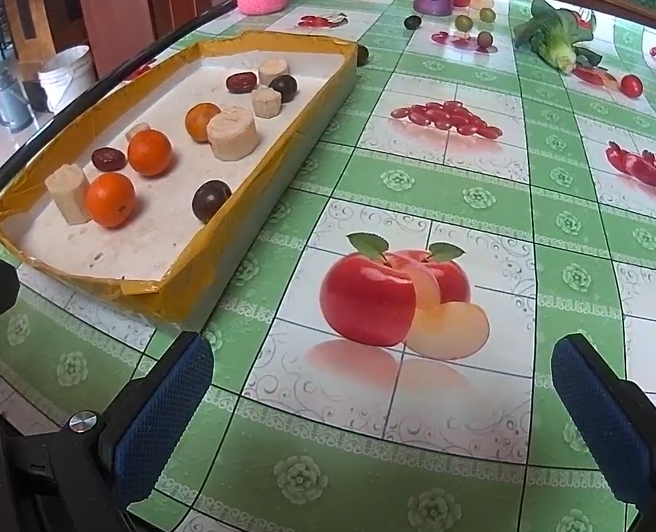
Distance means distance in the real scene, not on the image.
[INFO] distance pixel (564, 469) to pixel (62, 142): 386 millimeters.
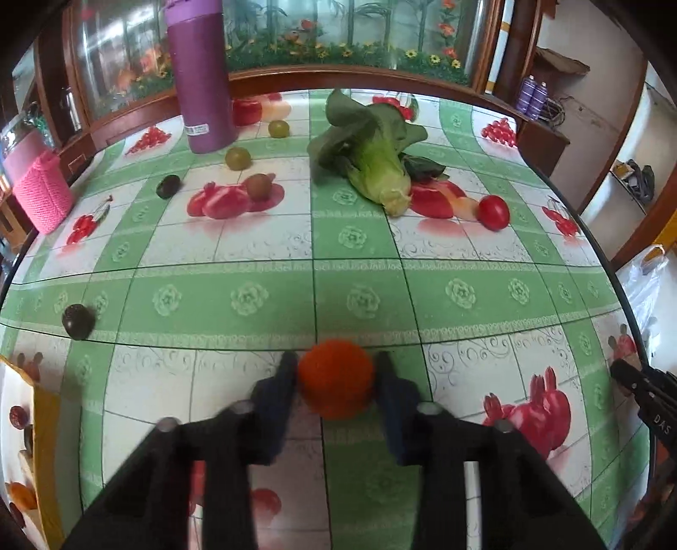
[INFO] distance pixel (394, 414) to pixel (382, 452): 47 millimeters.
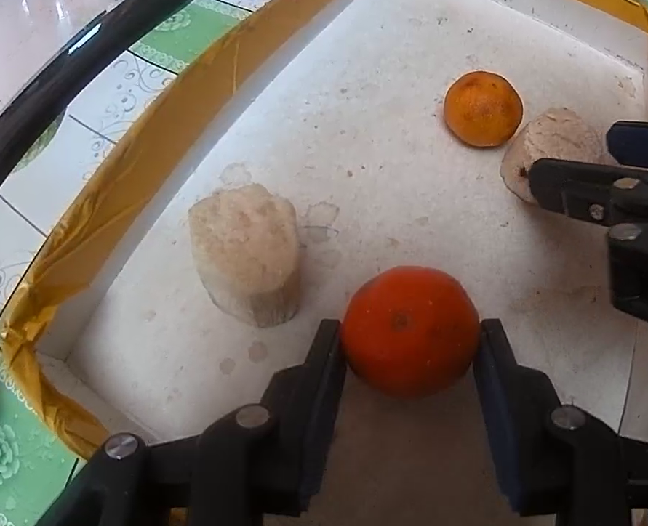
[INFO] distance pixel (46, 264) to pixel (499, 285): 144 millimeters.
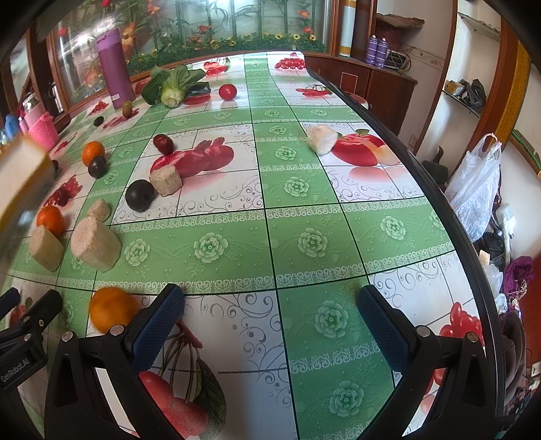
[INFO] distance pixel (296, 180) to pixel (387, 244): 88 millimeters.
